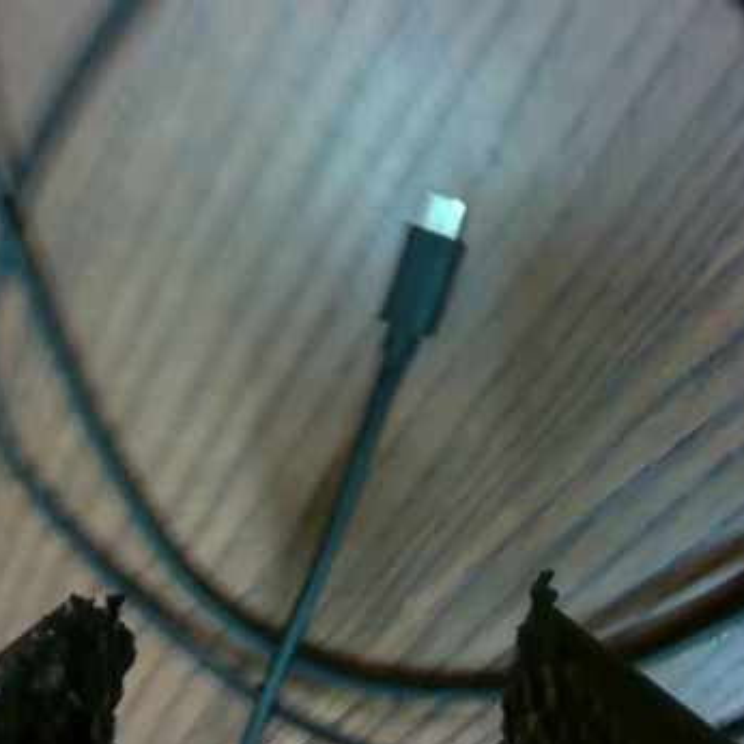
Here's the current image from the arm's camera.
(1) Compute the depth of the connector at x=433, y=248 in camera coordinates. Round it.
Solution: The camera is 14 cm from the connector at x=433, y=248.
